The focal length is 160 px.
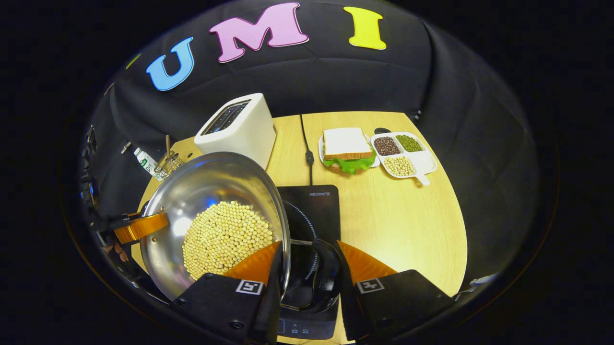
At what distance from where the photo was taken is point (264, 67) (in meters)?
0.442

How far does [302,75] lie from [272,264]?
65.0 cm

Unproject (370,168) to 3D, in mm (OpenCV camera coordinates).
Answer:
(140, -19, 322)

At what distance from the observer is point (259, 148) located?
33.9cm

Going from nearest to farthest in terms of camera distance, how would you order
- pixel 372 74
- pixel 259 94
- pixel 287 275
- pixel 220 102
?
1. pixel 287 275
2. pixel 259 94
3. pixel 372 74
4. pixel 220 102

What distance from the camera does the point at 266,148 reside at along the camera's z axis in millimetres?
379

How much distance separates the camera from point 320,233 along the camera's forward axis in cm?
21.0

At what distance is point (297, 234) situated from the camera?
20.9cm

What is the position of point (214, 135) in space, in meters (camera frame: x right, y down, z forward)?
(-0.178, -0.089, 0.249)

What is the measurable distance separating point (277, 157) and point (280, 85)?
38.0 cm

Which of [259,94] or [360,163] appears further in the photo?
[259,94]

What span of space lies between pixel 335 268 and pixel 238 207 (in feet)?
0.572

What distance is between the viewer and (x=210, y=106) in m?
0.560

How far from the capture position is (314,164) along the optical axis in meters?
0.362

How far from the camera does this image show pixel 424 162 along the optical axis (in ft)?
0.947

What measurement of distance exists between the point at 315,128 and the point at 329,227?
0.353 m

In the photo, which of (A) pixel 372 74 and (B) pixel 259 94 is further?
(A) pixel 372 74

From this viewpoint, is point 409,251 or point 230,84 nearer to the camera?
point 409,251

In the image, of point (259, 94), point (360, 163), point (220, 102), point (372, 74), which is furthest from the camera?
point (220, 102)

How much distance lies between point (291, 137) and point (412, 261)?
1.525 feet

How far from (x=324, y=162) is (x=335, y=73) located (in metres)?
0.454

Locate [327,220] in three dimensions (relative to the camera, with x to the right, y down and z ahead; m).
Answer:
(0.031, 0.075, 0.223)

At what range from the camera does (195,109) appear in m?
0.553
